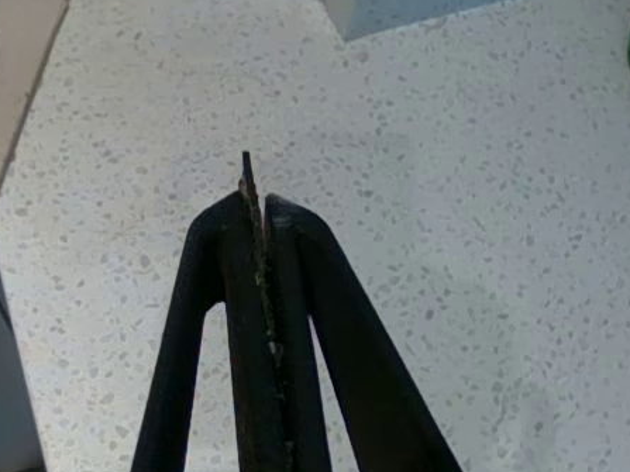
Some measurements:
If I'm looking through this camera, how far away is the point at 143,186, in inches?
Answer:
14.7 inches.
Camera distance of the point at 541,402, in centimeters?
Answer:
35.6 centimeters.
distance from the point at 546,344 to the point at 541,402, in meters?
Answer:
0.023 meters.
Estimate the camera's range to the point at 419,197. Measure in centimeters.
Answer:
38.9 centimeters.
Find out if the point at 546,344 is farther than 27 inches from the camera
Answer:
No.
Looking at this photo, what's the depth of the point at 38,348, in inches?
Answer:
13.3 inches.
